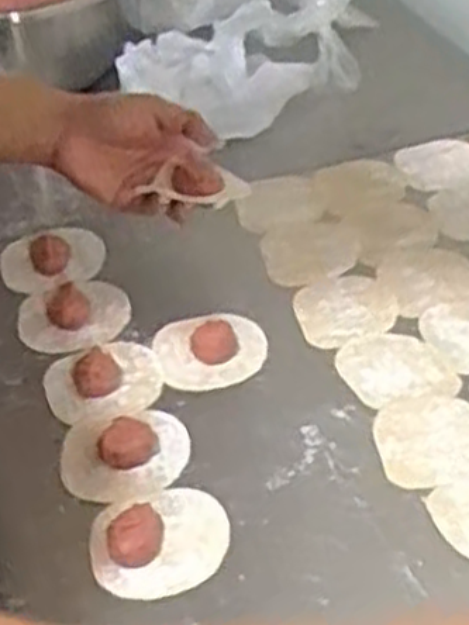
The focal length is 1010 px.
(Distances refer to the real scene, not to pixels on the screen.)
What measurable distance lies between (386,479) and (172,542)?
0.143 meters

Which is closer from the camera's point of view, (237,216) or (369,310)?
(369,310)

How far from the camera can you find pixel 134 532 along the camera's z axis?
0.598 m

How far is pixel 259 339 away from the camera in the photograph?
0.740m

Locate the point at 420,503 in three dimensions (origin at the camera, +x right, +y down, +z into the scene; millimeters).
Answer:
(116, 119, 625)

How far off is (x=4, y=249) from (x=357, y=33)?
0.453 m

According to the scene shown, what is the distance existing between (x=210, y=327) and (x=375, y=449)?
0.157m

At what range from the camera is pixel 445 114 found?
3.268 feet

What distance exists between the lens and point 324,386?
702 mm

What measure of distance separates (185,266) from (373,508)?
30.0 centimetres

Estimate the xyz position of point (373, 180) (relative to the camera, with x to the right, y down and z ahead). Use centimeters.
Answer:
(12.1, -11.3, 87.9)

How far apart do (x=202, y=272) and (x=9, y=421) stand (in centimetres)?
23.8

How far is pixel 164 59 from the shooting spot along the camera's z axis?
0.879 meters

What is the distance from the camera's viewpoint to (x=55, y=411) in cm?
68.3

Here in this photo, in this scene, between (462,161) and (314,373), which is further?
(462,161)

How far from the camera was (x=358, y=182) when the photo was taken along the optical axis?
0.876 m

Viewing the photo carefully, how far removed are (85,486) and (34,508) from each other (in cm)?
3.6

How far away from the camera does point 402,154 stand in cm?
91.5

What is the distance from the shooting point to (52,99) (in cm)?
71.1

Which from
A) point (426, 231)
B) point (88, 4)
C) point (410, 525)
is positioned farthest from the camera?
point (88, 4)

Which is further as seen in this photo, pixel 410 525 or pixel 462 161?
pixel 462 161

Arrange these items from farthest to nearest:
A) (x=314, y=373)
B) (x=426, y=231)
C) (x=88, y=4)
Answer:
1. (x=88, y=4)
2. (x=426, y=231)
3. (x=314, y=373)

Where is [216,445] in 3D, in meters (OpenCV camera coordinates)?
(-0.012, 0.088, 0.663)
